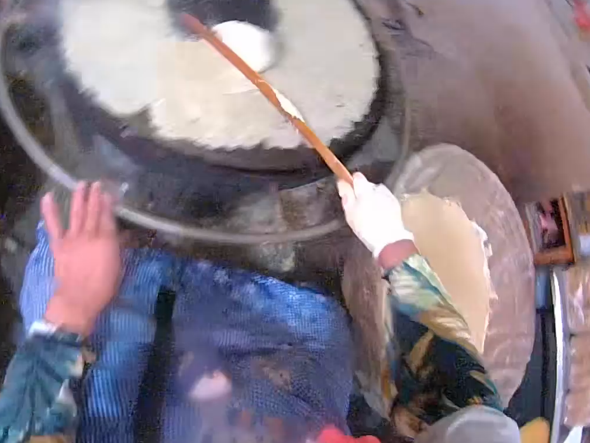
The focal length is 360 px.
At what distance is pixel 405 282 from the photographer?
428 mm

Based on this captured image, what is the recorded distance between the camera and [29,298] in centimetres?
39.2

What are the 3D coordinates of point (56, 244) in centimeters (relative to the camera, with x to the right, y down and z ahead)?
(-26.1, 2.3, 33.5)

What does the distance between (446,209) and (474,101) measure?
0.357m

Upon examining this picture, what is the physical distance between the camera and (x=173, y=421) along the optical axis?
339 millimetres

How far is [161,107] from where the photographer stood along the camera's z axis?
0.442 metres

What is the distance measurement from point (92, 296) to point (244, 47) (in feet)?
1.388

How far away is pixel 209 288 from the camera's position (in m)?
0.646

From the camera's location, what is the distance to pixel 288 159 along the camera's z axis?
0.520 m

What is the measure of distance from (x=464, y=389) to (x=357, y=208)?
0.923 ft

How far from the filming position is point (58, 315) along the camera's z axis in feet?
0.983

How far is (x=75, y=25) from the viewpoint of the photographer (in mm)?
408

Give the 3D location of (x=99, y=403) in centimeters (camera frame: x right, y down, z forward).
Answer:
(-21.3, 20.6, 32.4)

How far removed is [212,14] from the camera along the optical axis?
0.508 metres

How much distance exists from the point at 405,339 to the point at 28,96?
0.585m

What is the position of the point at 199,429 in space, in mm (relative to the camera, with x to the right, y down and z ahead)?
(-95, 227, 335)
